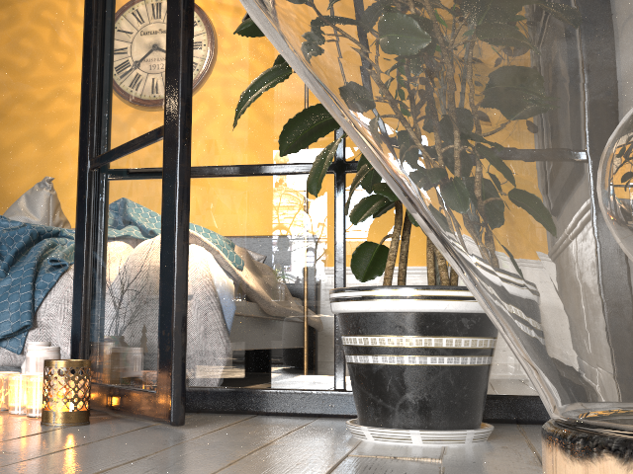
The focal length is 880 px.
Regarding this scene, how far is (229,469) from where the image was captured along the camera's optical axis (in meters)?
1.29

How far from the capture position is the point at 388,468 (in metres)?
1.36

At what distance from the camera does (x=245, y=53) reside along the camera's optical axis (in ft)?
7.72

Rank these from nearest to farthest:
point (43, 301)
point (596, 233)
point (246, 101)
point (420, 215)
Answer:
point (596, 233) → point (420, 215) → point (246, 101) → point (43, 301)

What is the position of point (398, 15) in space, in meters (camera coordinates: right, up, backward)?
(0.02, 0.07, -0.26)

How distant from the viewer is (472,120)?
26 centimetres

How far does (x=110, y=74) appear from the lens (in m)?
2.28

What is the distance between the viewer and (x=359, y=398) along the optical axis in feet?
5.72

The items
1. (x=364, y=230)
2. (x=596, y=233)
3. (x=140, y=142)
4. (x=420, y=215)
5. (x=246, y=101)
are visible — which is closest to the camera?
(x=596, y=233)

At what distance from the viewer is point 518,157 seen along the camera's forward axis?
261 mm

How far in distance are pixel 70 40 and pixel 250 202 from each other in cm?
354

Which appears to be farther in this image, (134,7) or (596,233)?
(134,7)

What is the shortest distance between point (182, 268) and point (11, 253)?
4.24ft

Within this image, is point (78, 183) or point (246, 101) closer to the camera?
point (246, 101)

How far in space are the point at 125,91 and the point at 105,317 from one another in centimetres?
58

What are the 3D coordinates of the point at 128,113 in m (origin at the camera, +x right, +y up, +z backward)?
(-0.47, 0.31, -2.16)

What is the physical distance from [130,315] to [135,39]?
689mm

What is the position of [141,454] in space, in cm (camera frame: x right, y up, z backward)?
(-29, -36, -145)

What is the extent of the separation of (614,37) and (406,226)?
5.32 feet

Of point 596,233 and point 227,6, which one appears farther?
point 227,6

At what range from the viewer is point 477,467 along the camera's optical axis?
1.39 m

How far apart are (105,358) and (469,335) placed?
3.15 feet

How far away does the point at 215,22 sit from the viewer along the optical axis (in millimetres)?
2377
